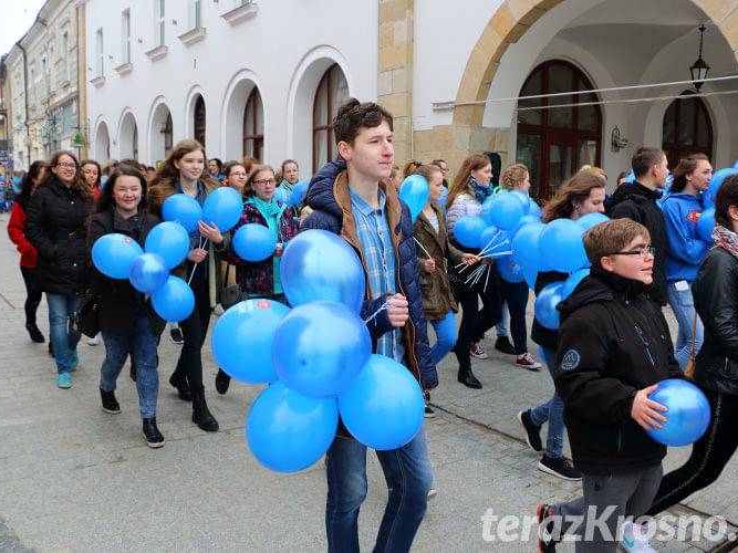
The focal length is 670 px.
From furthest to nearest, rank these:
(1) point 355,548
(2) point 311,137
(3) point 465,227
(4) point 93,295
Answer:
1. (2) point 311,137
2. (3) point 465,227
3. (4) point 93,295
4. (1) point 355,548

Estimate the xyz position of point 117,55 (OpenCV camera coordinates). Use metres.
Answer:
(-8.52, -7.49, 22.60)

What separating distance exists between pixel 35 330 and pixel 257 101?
1022 centimetres

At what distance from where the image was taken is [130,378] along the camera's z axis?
5.73 m

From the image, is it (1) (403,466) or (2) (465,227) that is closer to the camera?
(1) (403,466)

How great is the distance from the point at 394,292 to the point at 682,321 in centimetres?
342

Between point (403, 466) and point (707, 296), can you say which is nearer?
point (403, 466)

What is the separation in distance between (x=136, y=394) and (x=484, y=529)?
10.5 feet

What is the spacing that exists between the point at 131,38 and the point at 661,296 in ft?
68.6

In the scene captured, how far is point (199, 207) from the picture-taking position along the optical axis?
4579 mm

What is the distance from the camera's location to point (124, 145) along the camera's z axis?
23.2 meters

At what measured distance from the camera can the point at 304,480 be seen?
3.76 m

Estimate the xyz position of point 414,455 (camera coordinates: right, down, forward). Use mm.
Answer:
(165, 649, 2424)

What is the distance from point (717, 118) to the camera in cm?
1636

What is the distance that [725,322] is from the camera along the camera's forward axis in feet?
9.27

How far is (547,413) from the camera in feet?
13.2

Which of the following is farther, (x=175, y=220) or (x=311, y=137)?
(x=311, y=137)

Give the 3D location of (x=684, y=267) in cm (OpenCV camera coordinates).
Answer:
(236, -7, 501)

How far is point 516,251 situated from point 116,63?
22.1m

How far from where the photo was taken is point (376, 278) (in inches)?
98.6

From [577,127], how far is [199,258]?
10.6 m

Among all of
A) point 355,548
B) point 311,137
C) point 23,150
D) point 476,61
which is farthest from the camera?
point 23,150

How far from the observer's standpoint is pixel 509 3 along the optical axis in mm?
8872
